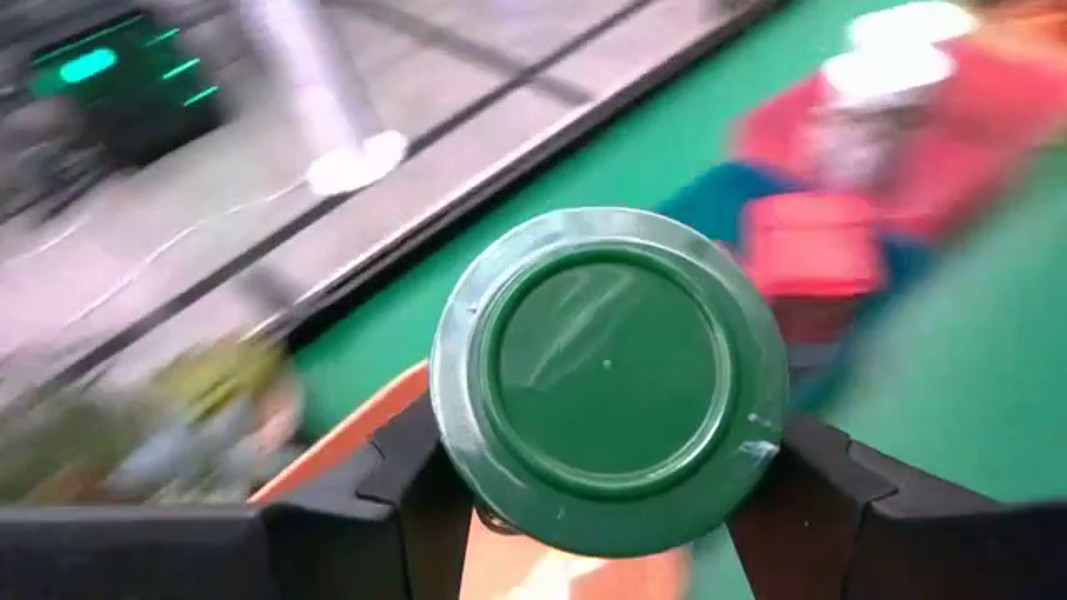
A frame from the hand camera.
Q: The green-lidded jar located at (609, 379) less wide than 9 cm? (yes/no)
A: yes
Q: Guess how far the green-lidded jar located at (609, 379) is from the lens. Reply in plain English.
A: The depth of the green-lidded jar located at (609, 379) is 7.1 cm.
